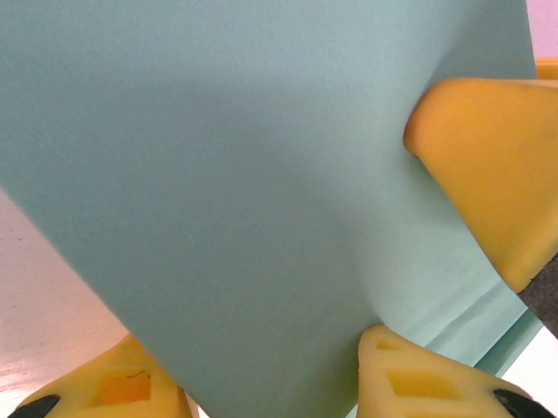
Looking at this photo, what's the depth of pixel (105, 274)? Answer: Close to 6.0 centimeters.
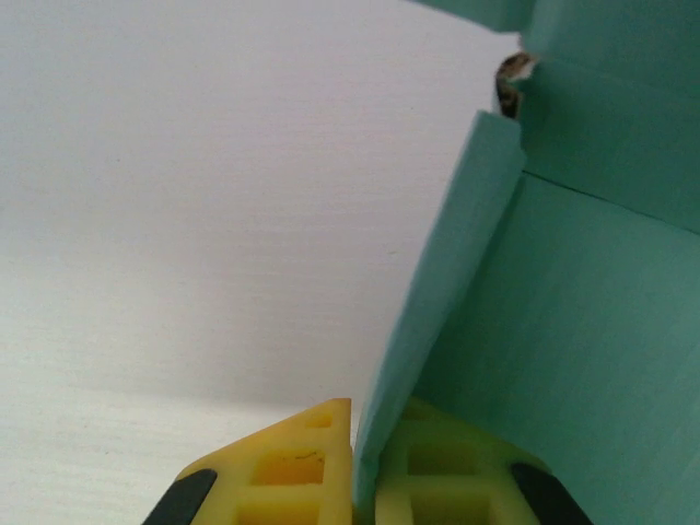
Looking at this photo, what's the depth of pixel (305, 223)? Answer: Close to 11.9 centimeters.
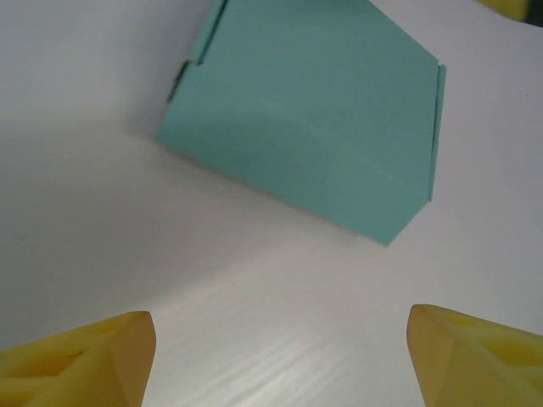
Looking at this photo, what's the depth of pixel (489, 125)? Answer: Close to 34.4 centimeters.
